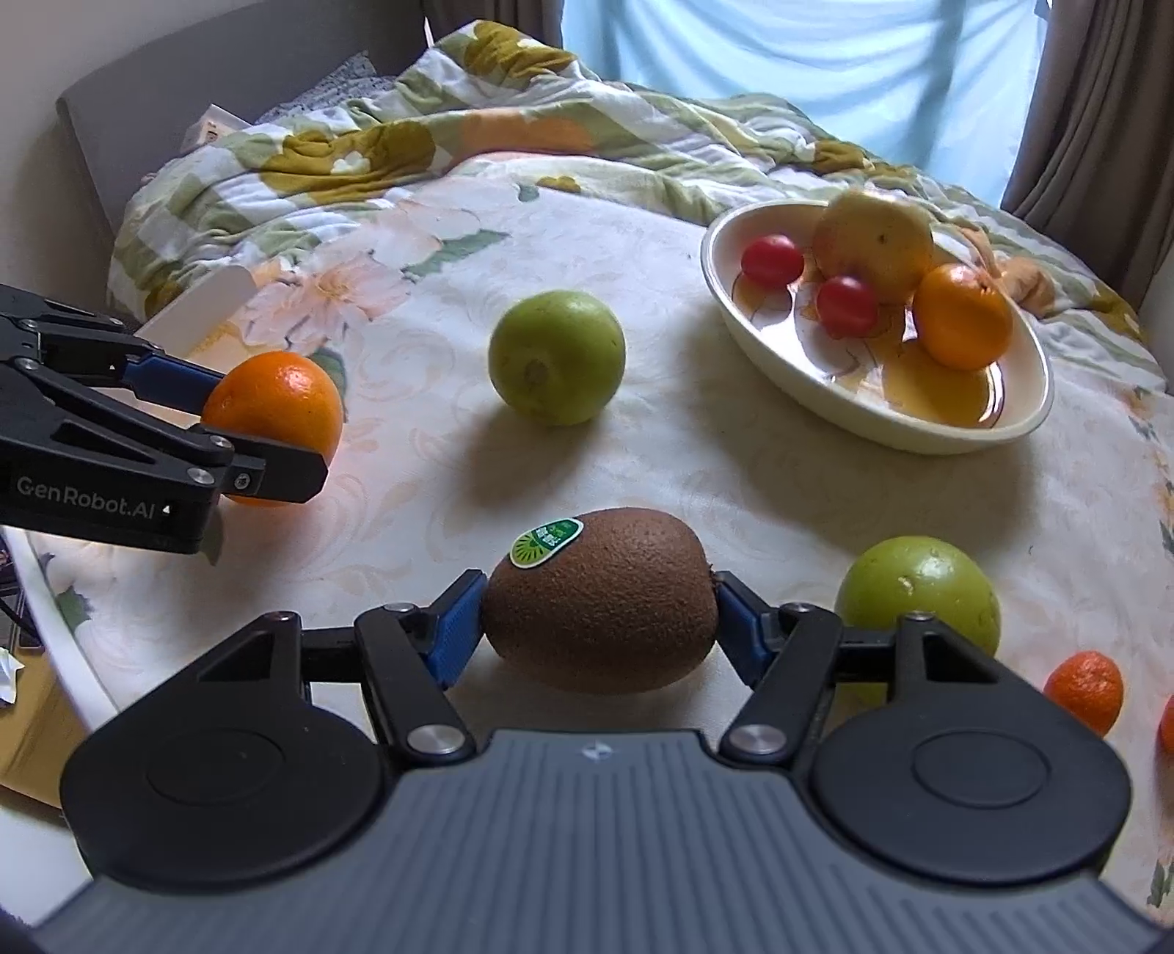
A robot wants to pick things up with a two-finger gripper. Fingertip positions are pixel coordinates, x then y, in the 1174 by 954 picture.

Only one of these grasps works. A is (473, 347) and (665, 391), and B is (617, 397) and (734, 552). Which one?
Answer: A

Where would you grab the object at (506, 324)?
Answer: [[463, 383], [647, 365]]

